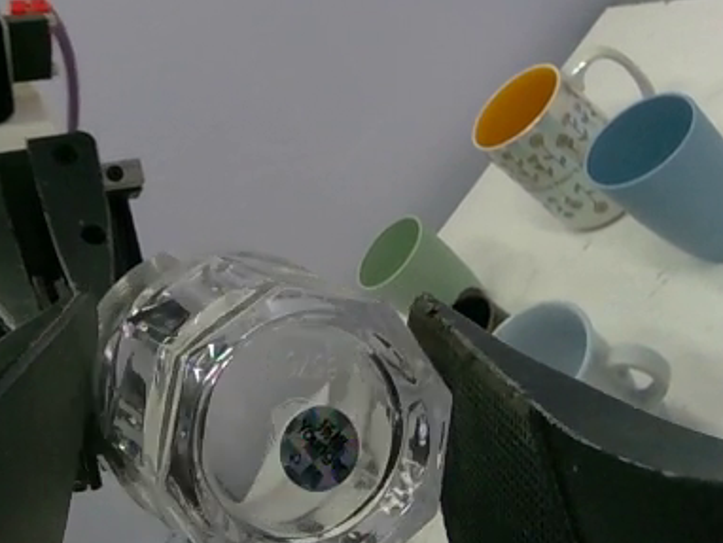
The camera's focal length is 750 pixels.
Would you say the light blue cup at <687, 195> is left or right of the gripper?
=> Right
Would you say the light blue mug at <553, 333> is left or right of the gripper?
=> Right
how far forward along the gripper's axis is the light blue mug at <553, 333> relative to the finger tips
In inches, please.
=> 6.2 in
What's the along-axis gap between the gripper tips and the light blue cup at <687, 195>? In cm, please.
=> 21.5 cm
